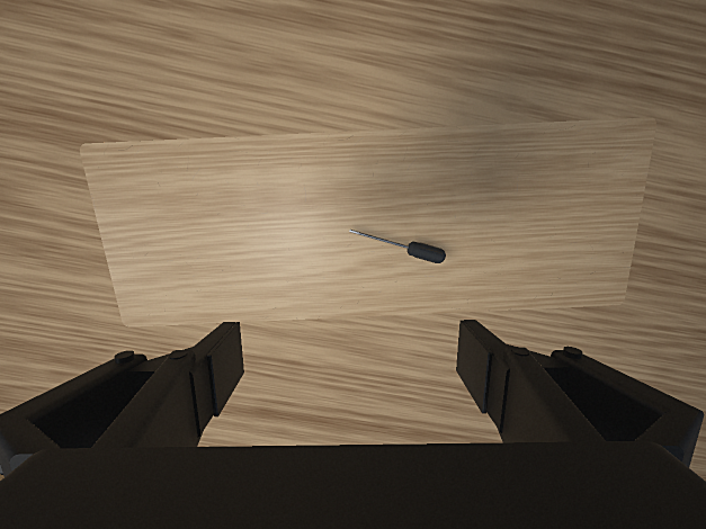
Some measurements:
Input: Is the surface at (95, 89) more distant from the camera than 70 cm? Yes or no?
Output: No.
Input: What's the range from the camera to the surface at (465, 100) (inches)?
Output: 12.0 in from the camera.
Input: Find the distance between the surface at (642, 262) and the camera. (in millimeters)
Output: The camera is 347 mm from the surface at (642, 262).
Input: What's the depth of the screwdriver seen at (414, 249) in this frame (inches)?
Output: Approximately 12.8 in.
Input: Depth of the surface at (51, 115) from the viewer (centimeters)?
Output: Maybe 30.5 cm.
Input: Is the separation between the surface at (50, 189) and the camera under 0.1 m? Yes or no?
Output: No.
